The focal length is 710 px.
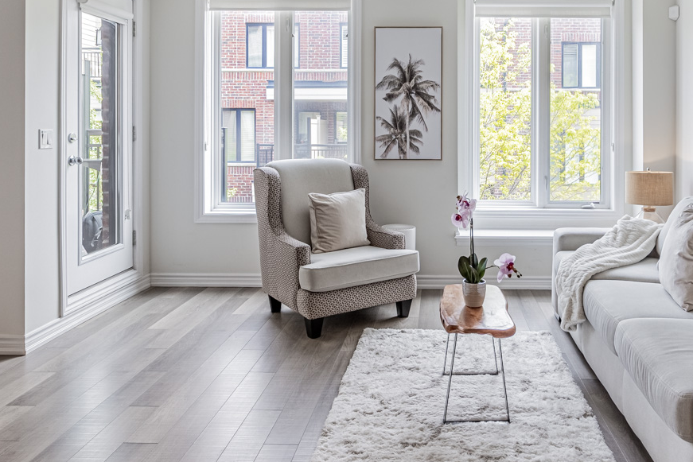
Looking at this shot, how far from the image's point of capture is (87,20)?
4.67 metres

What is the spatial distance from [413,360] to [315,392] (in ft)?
2.09

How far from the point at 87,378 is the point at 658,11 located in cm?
459

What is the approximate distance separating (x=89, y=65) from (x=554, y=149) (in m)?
3.55

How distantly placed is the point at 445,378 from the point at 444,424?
570mm

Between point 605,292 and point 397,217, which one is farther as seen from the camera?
point 397,217

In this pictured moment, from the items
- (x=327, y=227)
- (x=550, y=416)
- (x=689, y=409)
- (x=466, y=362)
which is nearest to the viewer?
(x=689, y=409)

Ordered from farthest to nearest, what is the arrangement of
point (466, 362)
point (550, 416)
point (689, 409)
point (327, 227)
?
point (327, 227), point (466, 362), point (550, 416), point (689, 409)

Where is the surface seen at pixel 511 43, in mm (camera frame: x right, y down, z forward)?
(1352, -1540, 5565)

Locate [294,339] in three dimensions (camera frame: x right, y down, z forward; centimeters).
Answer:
(-29, 62, 432)

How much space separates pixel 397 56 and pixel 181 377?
291 cm

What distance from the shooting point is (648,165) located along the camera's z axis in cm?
521

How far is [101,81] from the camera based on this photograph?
4984 mm

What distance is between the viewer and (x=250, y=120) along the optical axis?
18.6 feet

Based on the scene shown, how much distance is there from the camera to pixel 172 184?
5673 millimetres

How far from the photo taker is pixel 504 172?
5687mm

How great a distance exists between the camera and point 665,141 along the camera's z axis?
5.19m

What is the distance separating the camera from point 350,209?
4.96 m

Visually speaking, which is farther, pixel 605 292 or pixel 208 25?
pixel 208 25

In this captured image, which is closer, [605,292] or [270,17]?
[605,292]

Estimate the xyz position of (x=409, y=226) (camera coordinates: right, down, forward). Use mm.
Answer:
(480, -50, 5306)

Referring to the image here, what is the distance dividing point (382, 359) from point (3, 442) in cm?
176

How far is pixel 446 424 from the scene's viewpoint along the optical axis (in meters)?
2.97
